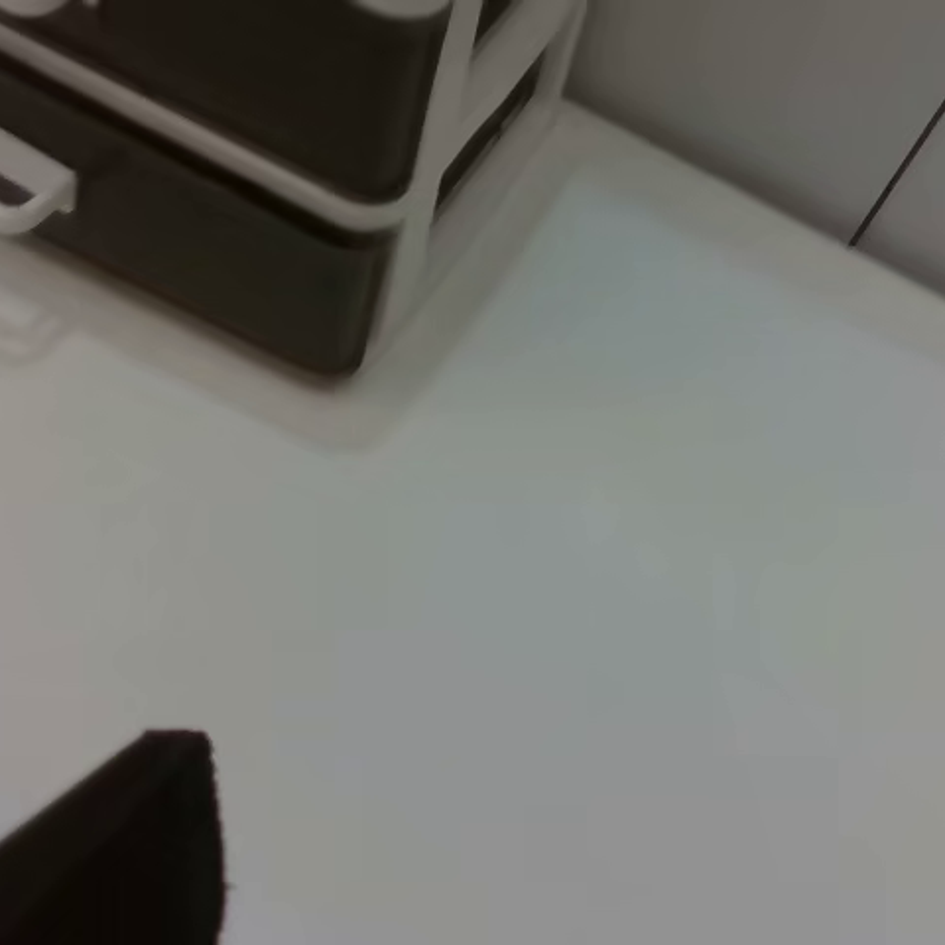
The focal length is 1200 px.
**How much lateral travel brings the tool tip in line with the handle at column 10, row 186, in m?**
left by 0.209 m

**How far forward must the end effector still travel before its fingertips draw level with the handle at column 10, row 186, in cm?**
~36.7 cm

